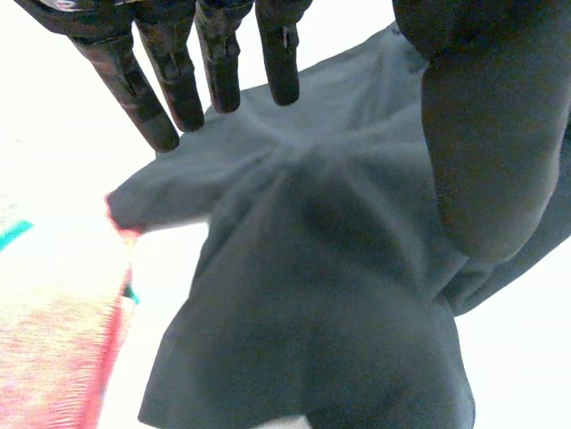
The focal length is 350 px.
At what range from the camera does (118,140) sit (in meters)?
0.573

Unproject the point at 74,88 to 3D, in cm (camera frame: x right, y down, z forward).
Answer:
(-31.5, -19.2, 51.6)

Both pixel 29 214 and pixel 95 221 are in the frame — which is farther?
pixel 29 214

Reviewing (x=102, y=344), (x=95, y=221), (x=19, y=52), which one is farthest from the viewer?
(x=19, y=52)

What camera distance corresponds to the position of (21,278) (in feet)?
0.801

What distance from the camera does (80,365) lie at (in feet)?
0.670

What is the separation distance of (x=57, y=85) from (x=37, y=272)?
0.373 metres

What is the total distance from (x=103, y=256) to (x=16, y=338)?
83 millimetres

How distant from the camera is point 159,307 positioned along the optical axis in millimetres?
259

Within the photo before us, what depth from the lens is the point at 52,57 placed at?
489 mm

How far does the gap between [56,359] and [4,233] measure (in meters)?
0.422

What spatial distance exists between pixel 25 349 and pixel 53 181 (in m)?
0.411

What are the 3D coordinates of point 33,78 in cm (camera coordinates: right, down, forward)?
(-35.3, -19.4, 48.4)

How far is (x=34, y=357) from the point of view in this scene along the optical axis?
204 millimetres

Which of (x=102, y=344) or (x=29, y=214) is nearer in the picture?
(x=102, y=344)

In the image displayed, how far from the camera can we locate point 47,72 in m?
0.492

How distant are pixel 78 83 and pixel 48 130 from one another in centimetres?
8.3

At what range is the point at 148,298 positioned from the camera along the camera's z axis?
0.268m

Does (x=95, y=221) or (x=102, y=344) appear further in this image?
(x=95, y=221)

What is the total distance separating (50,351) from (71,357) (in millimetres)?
14

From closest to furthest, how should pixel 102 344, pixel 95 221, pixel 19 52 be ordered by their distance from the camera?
1. pixel 102 344
2. pixel 95 221
3. pixel 19 52

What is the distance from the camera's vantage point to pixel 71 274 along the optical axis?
0.257 m

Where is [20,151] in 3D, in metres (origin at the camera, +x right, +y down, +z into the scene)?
(-0.384, -0.095, 0.502)
